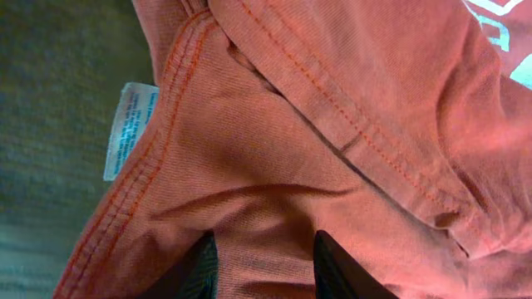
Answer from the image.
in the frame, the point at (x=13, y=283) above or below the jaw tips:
below
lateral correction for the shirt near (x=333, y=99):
2.5 cm to the right
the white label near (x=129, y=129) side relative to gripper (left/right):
left
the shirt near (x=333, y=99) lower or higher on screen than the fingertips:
higher
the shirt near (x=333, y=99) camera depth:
9.8 cm
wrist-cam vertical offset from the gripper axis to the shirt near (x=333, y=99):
4.6 cm up
